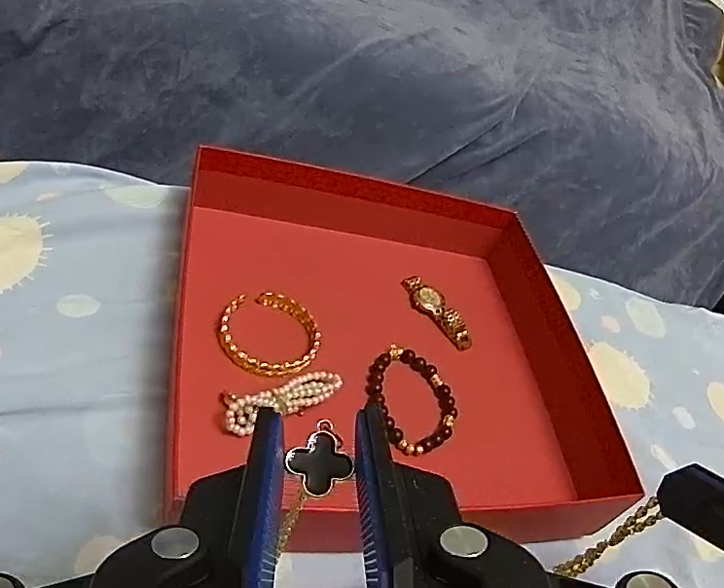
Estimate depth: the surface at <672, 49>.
Looks like 1217 mm.

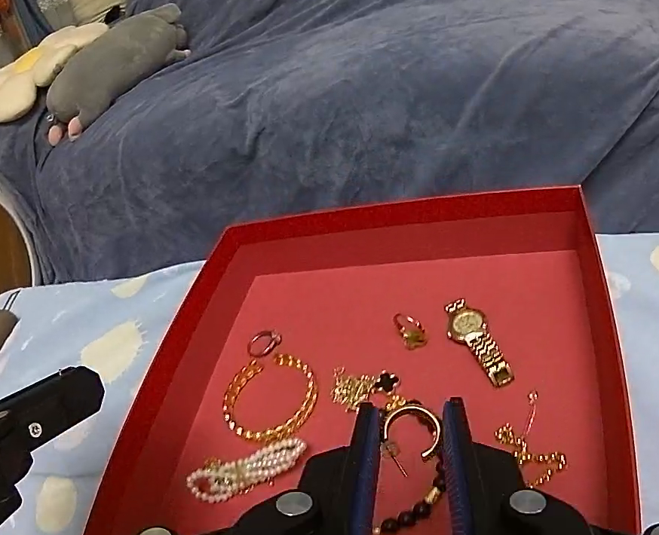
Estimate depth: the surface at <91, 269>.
Looks like 1096 mm.

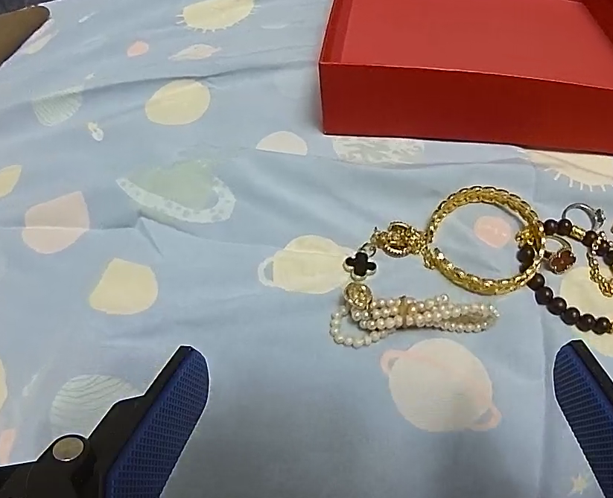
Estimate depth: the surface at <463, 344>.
Looks like 182 mm.

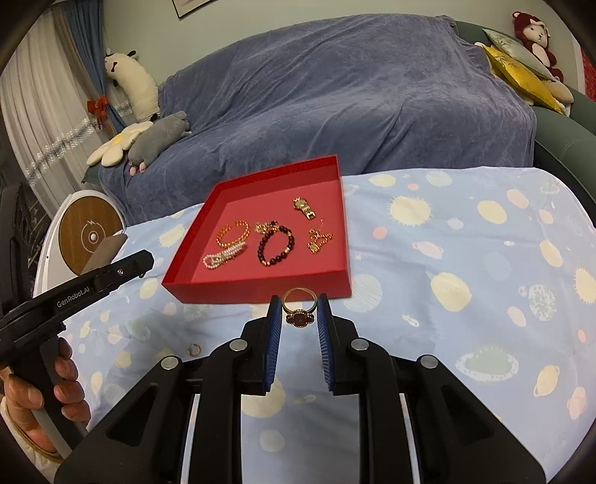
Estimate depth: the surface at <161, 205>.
Looks like 994 mm.

